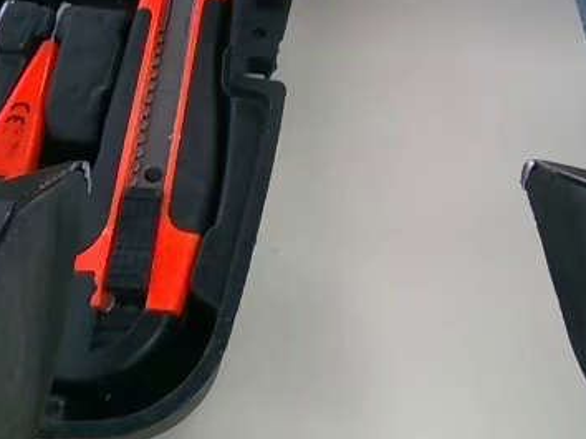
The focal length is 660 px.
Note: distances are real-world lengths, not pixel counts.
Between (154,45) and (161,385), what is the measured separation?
0.105 m

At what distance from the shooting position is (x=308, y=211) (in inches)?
8.31

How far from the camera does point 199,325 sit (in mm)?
174

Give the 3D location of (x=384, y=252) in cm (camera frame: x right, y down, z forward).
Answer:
(2.8, 1.0, 20.5)

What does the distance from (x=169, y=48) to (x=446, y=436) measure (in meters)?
0.140

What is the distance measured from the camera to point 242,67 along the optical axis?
0.651 feet

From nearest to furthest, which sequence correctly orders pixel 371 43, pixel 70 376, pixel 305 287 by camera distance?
pixel 70 376 → pixel 305 287 → pixel 371 43

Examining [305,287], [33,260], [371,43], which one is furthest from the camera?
[371,43]

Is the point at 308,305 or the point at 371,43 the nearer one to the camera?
the point at 308,305

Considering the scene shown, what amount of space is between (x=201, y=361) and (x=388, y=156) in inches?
3.84

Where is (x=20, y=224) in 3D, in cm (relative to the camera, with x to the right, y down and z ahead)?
(-3.1, 0.1, 7.4)

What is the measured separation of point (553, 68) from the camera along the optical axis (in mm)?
242

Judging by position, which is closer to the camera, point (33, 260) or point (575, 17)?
point (33, 260)

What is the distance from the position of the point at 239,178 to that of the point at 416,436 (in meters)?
0.085

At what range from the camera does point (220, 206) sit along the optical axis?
0.184 meters

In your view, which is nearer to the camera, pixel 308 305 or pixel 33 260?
pixel 33 260

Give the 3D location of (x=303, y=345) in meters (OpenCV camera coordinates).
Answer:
(0.003, 0.036, 0.192)

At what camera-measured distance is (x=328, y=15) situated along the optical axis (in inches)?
9.79

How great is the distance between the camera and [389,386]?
18.7 cm

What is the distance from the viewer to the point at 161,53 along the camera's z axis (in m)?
0.204

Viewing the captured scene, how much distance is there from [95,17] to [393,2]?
11.5 centimetres

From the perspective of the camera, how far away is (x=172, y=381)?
16.9 centimetres
